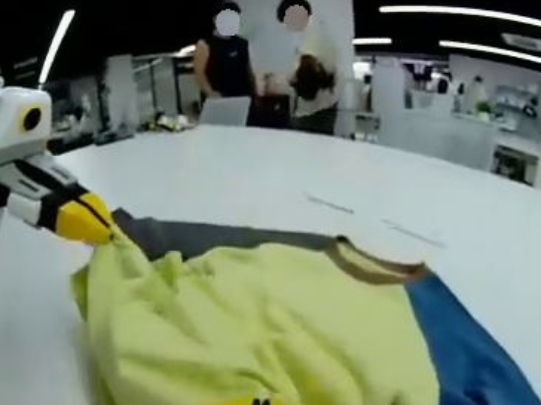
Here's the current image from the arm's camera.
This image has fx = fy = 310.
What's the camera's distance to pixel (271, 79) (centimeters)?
298.0 centimeters
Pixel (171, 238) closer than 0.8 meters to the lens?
yep
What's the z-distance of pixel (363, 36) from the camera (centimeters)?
508.3 centimeters
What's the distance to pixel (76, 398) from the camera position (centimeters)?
19.0 centimeters
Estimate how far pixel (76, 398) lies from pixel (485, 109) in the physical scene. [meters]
5.675 meters
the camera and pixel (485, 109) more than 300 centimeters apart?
yep
